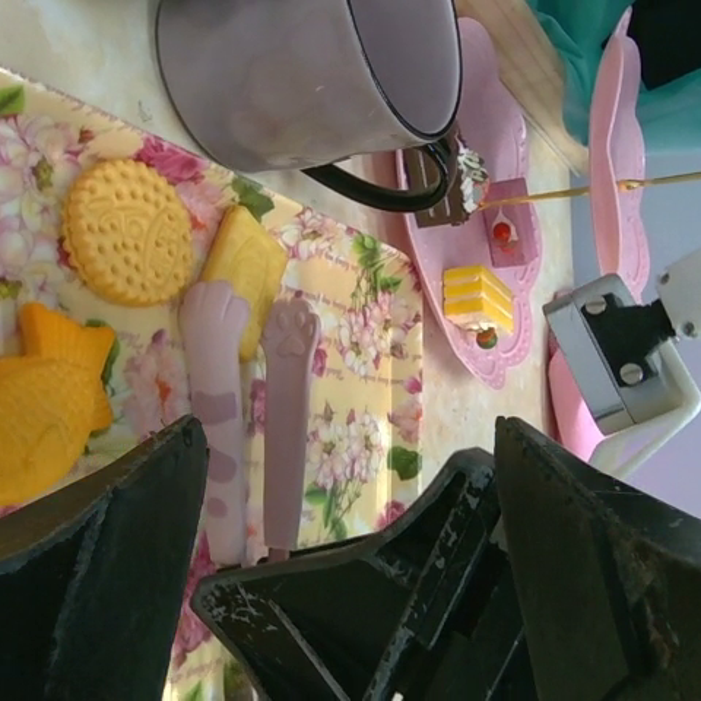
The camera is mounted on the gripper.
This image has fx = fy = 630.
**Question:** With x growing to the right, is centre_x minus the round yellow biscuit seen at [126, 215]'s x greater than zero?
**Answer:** yes

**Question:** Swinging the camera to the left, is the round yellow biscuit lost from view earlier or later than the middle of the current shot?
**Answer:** later

